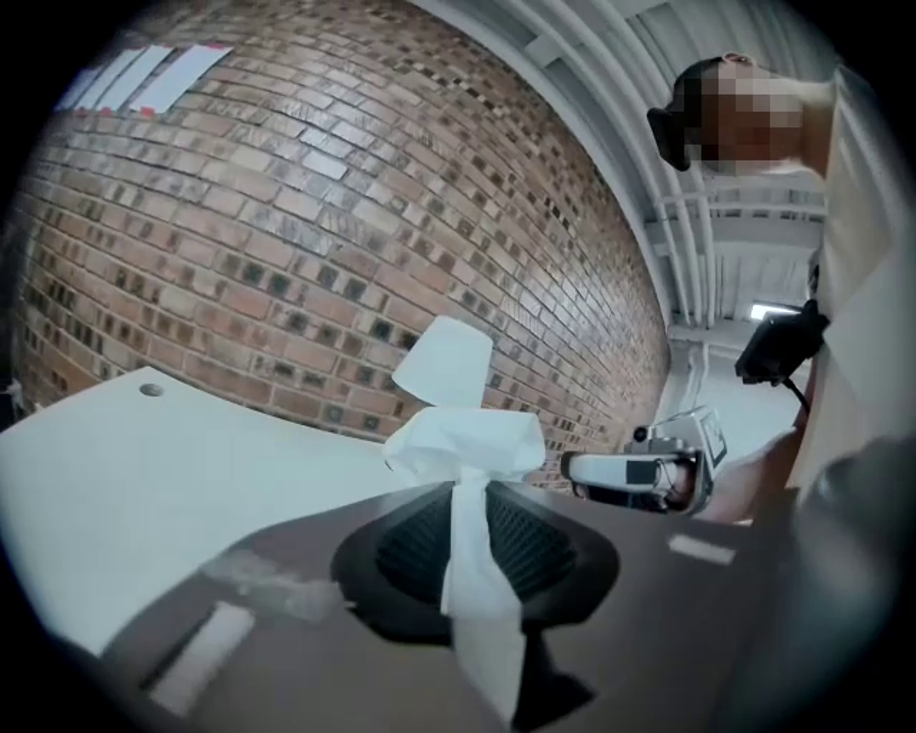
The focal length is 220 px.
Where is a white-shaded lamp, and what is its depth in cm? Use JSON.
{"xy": [447, 365], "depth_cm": 41.4}
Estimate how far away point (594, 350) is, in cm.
105.2
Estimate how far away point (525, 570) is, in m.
0.073
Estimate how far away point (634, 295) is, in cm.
125.4
